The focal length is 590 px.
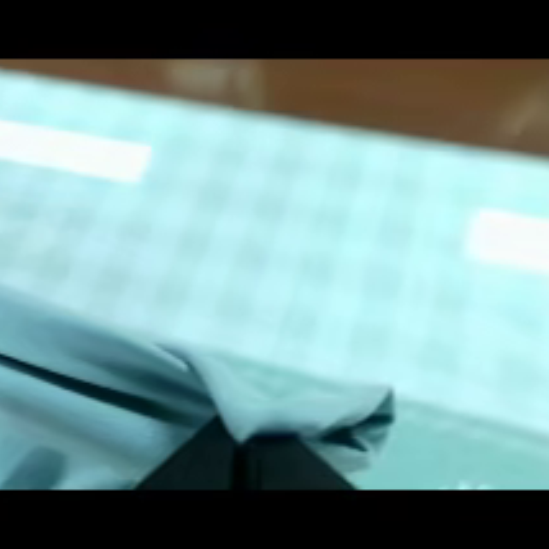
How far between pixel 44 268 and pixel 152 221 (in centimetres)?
14.5

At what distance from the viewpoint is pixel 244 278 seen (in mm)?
698

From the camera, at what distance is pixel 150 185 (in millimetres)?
766

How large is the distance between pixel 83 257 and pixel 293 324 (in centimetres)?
27.5

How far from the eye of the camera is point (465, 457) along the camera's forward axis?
23.07 inches

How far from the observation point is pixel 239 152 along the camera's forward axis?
786mm

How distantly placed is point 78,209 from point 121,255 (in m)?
0.096

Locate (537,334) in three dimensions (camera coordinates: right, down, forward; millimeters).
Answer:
(281, 65, 648)

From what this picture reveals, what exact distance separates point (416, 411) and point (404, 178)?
0.986ft

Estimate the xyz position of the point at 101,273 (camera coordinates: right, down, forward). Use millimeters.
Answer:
(-211, -2, 706)

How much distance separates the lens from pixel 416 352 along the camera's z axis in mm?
643

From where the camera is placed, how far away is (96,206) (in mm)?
753

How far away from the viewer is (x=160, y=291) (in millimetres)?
693

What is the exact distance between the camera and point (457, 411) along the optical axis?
0.609 meters

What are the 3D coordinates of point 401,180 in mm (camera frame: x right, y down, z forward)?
(158, -117, 755)

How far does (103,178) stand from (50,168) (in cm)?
8.0

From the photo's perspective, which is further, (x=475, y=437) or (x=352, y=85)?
(x=352, y=85)

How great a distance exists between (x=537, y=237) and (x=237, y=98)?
42.6cm

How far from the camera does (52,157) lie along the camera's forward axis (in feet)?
2.605
